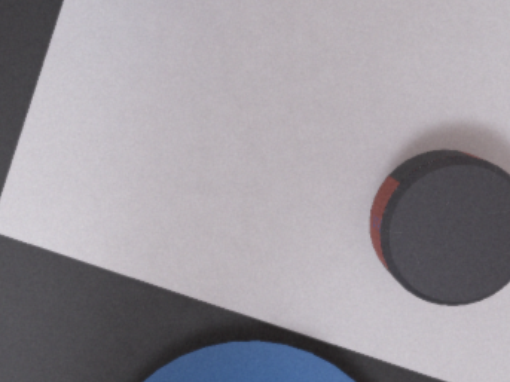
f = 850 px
(1) What is the depth value of the can at (451,226)?
[A] 70 cm
[B] 47 cm
[C] 103 cm
[D] 151 cm
Solution: [B] 47 cm
(2) What's the depth of point (471,20) in this frame?
[A] 49 cm
[B] 70 cm
Solution: [A] 49 cm
(3) Compute the depth of point (194,269) in camera coordinates.
[A] 29 cm
[B] 50 cm
Solution: [B] 50 cm
(4) Would you say point (149,82) sits under 25 cm away from the camera?
[A] No
[B] Yes
Solution: [A] No
(5) What is the depth value of point (506,174)?
[A] 158 cm
[B] 47 cm
[C] 86 cm
Solution: [B] 47 cm
(6) How far apart, point to point, are point (194,269) and point (471,20)?
[A] 21 cm
[B] 5 cm
[C] 10 cm
[D] 45 cm
Solution: [A] 21 cm
(7) Quick one: depth of point (326,145)?
[A] 220 cm
[B] 49 cm
[C] 104 cm
[D] 23 cm
Solution: [B] 49 cm
